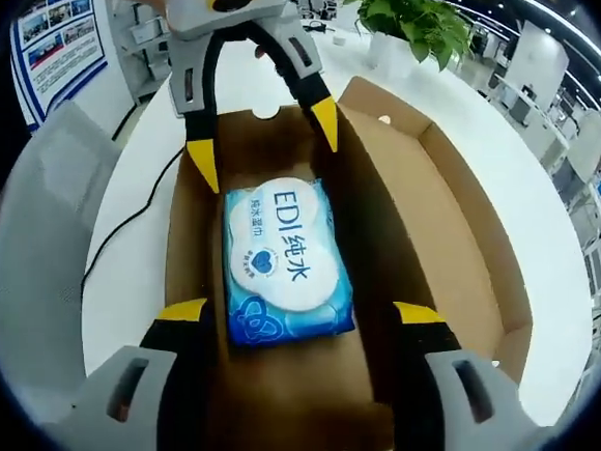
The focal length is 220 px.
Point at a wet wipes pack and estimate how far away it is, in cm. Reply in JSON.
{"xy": [289, 290], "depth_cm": 13.2}
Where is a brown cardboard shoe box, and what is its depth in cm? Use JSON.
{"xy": [423, 238], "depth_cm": 13.1}
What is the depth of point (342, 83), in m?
0.435
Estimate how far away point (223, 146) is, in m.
0.217
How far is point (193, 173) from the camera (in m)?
0.181
